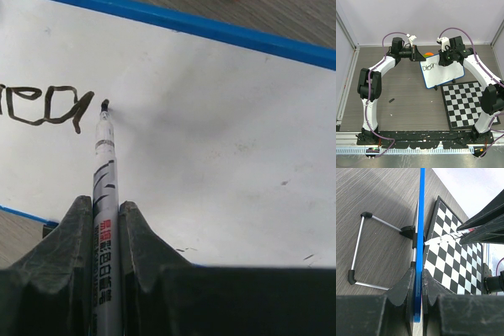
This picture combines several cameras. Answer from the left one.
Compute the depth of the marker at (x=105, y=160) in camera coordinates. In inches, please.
6
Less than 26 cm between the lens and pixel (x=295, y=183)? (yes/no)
Yes.
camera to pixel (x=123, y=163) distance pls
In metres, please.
0.21
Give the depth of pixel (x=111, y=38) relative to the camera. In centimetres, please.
14
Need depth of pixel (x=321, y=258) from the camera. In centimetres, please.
26
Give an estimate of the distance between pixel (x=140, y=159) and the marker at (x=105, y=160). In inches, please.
2
